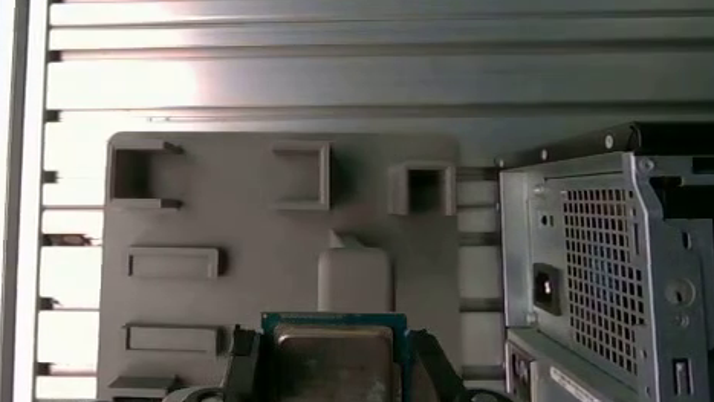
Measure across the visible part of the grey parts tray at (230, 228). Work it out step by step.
Actual size ≈ 21.6 cm
Edge pixels: (103, 265), (456, 265)
Apparent size = 456 − 103 = 353 px
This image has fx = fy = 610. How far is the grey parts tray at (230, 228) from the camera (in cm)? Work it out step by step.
Depth = focal length × actual size ÷ apparent size = 610 × 21.6 ÷ 353 = 37.3 cm
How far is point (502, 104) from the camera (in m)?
0.380
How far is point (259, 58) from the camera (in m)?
0.391
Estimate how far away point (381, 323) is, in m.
0.155
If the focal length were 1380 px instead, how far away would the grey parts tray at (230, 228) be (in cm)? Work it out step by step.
Depth = focal length × actual size ÷ apparent size = 1380 × 21.6 ÷ 353 = 84.4 cm
